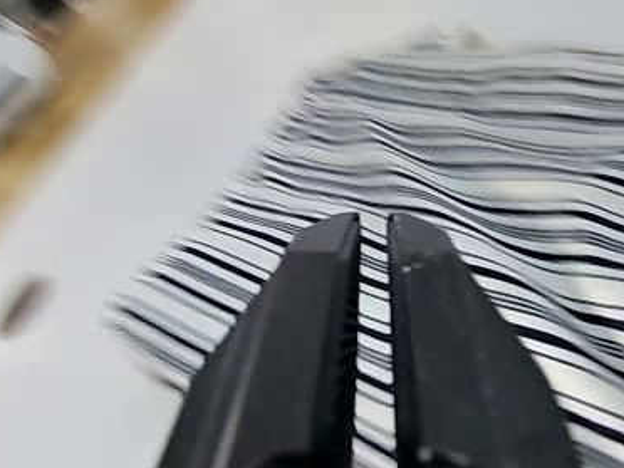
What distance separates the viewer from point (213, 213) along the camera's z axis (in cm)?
33.6

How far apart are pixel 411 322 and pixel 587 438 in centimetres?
12.2

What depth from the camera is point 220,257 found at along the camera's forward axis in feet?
1.004

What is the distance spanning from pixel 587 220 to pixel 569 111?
2.65 inches

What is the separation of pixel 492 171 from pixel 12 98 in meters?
0.594

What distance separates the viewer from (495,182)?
22.5cm

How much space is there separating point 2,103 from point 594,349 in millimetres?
665

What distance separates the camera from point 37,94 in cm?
64.8

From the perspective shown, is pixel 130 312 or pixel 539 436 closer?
pixel 539 436

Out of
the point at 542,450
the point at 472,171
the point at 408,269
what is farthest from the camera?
the point at 472,171

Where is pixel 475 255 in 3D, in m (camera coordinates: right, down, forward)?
(0.069, 0.009, 0.206)

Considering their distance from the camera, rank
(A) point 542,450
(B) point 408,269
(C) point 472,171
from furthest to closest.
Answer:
(C) point 472,171, (B) point 408,269, (A) point 542,450

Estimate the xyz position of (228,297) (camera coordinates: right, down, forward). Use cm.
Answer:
(-4.3, 3.3, 28.1)

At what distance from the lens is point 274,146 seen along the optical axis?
1.138 feet

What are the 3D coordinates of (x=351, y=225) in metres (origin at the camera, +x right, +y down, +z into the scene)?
(0.007, -0.001, 0.087)

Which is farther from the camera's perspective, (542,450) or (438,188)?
(438,188)

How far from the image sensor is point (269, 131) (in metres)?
0.362

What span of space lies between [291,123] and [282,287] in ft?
0.962

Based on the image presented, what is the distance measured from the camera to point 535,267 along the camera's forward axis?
0.188m

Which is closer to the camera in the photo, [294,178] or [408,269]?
[408,269]

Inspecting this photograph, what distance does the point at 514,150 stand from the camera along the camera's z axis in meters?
0.230

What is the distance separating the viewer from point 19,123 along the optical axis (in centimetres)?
66.0

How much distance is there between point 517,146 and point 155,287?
224 millimetres
